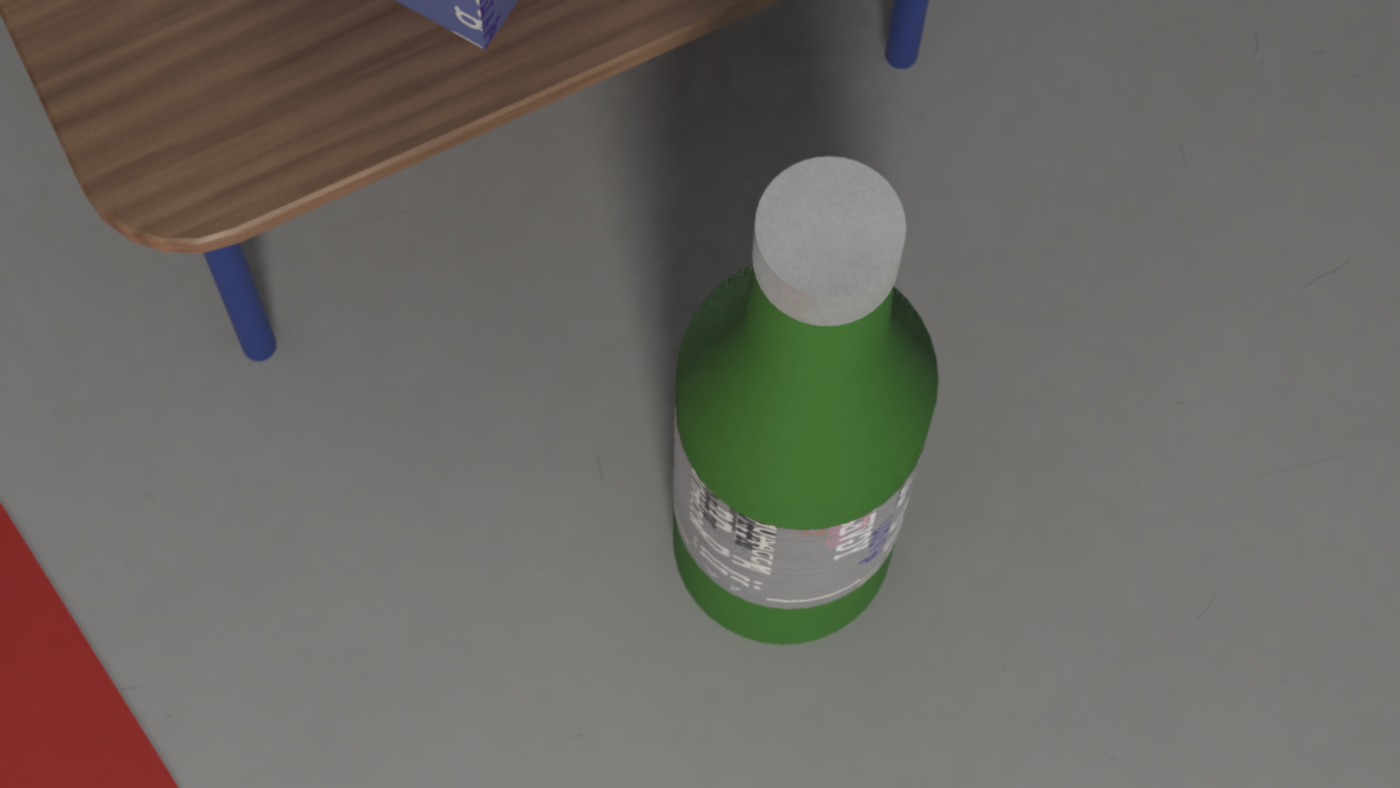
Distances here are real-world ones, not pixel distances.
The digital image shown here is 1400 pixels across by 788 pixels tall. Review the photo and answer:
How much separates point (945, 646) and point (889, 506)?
0.109m

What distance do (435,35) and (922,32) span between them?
17.6 centimetres

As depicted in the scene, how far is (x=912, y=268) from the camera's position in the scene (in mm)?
826

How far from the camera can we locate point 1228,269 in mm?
827

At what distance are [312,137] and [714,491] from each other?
12.9 cm

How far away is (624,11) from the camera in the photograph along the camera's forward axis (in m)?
0.712

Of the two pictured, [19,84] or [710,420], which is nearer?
[710,420]

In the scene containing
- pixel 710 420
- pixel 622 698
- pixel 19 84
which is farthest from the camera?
pixel 19 84

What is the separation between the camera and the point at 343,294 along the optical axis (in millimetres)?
821

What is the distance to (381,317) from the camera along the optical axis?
0.819m

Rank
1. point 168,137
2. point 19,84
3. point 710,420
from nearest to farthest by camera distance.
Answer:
point 710,420 → point 168,137 → point 19,84

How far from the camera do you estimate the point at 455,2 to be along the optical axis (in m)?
0.691

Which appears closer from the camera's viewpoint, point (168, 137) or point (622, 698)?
point (168, 137)

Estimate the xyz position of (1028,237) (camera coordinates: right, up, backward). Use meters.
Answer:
(0.093, 0.044, -0.829)

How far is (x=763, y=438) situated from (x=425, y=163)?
0.223 metres

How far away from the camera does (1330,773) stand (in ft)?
2.567

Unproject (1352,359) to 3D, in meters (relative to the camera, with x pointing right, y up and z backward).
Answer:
(0.182, 0.010, -0.819)

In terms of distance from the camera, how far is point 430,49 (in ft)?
2.322

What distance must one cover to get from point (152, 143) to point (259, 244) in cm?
12.8

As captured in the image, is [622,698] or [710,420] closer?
[710,420]

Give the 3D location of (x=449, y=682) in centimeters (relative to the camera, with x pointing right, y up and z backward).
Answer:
(-6.7, -7.7, -78.7)

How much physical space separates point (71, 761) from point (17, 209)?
0.524 feet

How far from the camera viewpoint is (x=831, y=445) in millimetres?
644
